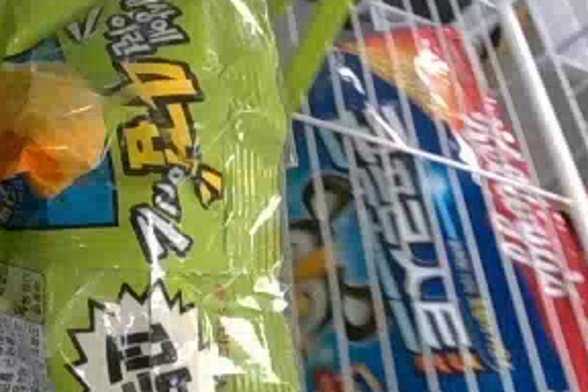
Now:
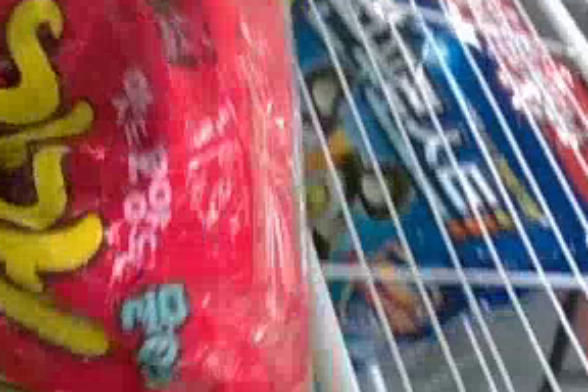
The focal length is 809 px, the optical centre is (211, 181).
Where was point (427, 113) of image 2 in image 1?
[414, 245]
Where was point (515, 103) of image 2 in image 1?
[503, 247]
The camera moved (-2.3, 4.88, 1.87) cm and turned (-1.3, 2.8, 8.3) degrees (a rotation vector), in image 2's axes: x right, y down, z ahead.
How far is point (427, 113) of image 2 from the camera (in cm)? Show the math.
Same point in image 1: (414, 245)
Lens distortion: small
Without the rotation = (414, 245) rotated by (1.3, -2.8, -8.3) degrees = (378, 199)
Shift in y = 199 - 113 = 86 px
Pixels from centre = 199 - 181 = 18 px
Depth = (focal length × move down - pixels from centre × move ahead) / shift = (809 × 4.88 - 18 × 1.87) / 86 = (3947.92 - 33.66) / 86 = 3914.26 / 86 = 45.5 cm
